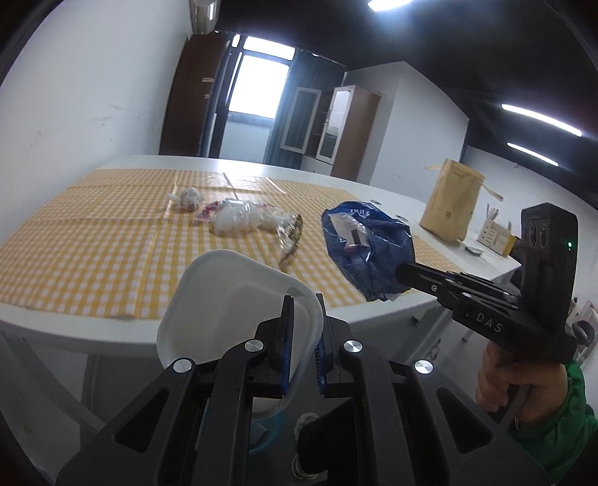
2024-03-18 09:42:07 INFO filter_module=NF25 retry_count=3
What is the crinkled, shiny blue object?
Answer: It looks like a crumpled plastic bag or wrapper.
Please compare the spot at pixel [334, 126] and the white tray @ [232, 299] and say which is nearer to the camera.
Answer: The white tray @ [232, 299]
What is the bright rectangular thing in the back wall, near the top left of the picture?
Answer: It is a window with daylight coming through.
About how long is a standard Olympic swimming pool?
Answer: A standard Olympic swimming pool is 50 metres long.
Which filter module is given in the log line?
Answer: NF25
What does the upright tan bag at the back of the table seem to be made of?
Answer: Brown paper
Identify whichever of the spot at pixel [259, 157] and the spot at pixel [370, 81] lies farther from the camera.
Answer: The spot at pixel [259, 157]
